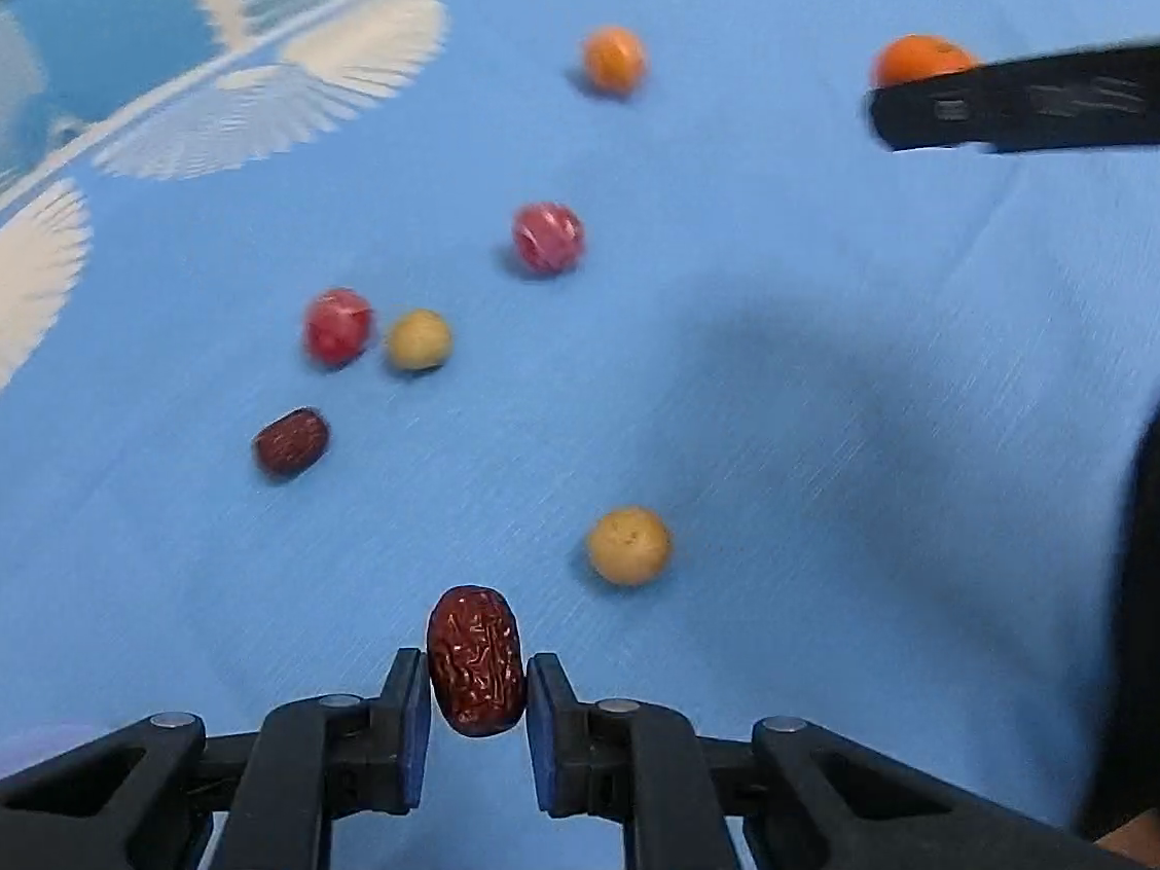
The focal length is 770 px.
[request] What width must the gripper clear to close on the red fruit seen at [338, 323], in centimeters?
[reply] 3.1 cm
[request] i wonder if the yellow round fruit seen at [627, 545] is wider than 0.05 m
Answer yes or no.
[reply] No
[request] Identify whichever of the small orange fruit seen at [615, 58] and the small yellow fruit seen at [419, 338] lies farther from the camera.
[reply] The small orange fruit
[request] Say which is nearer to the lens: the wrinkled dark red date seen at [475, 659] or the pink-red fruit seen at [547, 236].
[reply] The wrinkled dark red date
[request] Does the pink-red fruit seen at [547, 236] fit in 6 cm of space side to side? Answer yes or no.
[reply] Yes
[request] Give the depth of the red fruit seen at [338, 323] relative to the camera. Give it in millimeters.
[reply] 312 mm
